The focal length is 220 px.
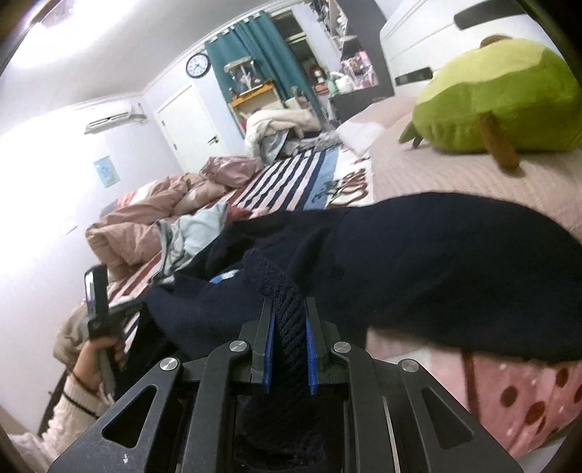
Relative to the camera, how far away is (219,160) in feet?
3.64

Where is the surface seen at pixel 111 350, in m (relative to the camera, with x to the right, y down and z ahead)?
(-0.296, 0.175, 0.261)

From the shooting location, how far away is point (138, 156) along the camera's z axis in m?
2.55

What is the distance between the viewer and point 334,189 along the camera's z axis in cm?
60.2

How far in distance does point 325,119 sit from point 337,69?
76.0 centimetres

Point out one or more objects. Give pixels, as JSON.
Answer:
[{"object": "small blue chest emblem", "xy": [225, 276]}, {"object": "pink polka-dot bedding", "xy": [527, 392]}]

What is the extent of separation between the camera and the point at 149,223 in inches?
35.15

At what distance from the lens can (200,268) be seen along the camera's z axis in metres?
0.44

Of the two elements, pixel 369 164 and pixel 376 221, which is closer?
pixel 376 221

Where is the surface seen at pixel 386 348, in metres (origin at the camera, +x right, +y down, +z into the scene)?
(0.097, 0.099, 0.186)

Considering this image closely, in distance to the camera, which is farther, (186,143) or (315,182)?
(186,143)

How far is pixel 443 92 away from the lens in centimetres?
19.7

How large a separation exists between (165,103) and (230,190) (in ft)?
9.83

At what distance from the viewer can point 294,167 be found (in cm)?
107.4

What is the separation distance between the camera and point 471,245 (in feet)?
0.47

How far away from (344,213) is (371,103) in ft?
4.09
